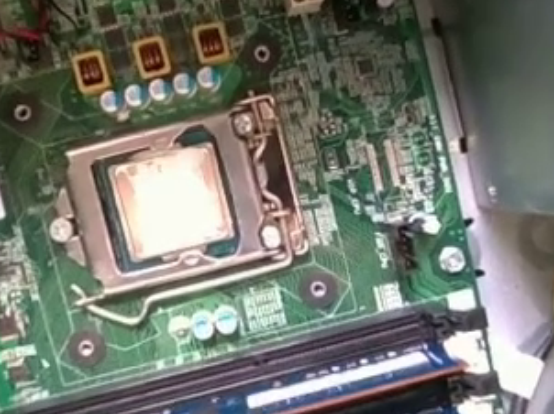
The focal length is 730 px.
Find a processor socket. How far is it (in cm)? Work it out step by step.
Position in the image: (166, 206)
Endpoints: (64, 247), (291, 181)
Size in pixels = √((291 - 64)² + (247 - 181)²) = 236 px
True size ≈ 7.2 cm
Depth = focal length · true size / size in pixels = 730 · 7.2 / 236 = 22.3 cm
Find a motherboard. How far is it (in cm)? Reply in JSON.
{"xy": [83, 76], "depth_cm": 21.6}
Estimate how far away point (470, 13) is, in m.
0.207
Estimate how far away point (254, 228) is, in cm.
22.3
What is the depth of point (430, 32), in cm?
23.1
